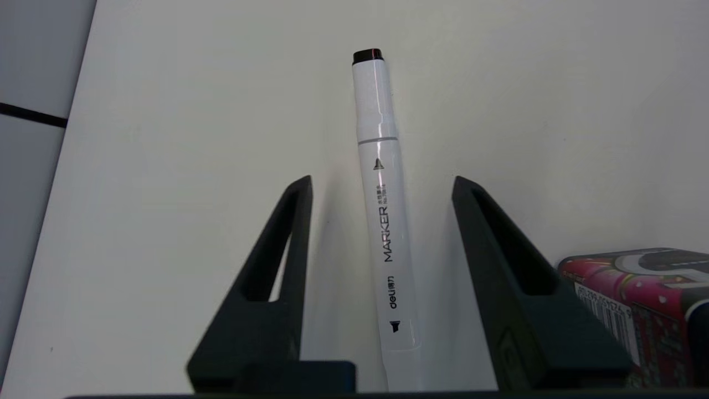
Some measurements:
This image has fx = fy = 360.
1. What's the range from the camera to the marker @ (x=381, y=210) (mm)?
Roughly 141mm from the viewpoint.
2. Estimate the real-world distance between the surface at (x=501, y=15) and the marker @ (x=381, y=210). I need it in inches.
That's roughly 3.7in.
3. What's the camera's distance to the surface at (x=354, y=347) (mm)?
Estimated at 155mm.
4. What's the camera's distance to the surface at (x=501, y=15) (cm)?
About 14.5cm.
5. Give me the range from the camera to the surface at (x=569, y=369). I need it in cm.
6.7cm from the camera.
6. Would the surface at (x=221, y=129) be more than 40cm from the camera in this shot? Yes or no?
no
